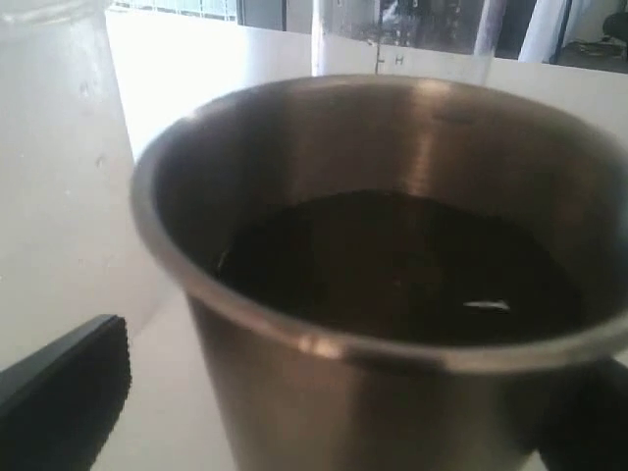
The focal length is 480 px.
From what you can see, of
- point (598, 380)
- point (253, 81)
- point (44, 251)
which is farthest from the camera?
point (253, 81)

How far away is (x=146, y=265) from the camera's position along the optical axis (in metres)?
0.210

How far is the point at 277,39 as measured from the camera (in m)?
0.600

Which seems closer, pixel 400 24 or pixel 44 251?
pixel 44 251

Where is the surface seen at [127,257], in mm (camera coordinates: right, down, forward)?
(-75, 18, 195)

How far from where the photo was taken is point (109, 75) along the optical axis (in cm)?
16.4

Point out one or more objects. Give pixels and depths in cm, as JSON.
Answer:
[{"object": "tumbler", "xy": [58, 147], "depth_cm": 14.8}]

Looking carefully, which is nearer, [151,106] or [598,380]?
[598,380]

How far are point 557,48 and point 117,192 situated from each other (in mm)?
2103

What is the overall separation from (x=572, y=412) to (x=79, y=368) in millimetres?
96

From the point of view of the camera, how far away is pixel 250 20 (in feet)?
7.245

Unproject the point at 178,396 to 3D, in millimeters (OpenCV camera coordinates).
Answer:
(-51, 70, 186)

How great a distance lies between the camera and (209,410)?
0.596ft

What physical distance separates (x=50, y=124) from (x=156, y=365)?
10.5cm

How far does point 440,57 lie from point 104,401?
0.174 m

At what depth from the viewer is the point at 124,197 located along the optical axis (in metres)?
0.182

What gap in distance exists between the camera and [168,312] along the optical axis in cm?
22.2

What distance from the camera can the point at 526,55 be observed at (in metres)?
1.961
